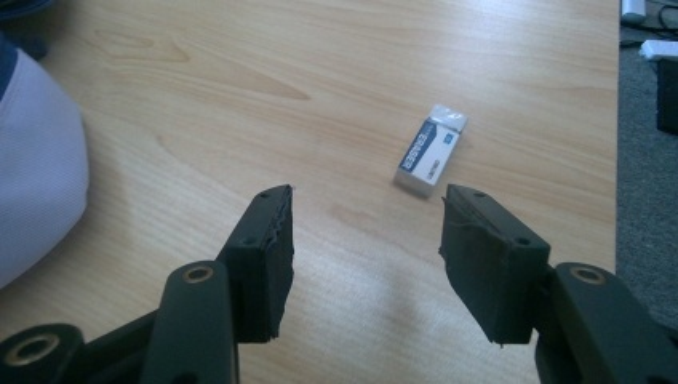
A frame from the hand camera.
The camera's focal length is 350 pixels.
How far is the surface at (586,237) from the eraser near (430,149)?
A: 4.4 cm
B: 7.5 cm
B: 7.5 cm
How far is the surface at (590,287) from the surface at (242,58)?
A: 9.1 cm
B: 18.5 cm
B: 18.5 cm
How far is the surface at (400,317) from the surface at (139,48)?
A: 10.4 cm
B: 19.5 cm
B: 19.5 cm
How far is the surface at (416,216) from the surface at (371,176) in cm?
2.7 cm
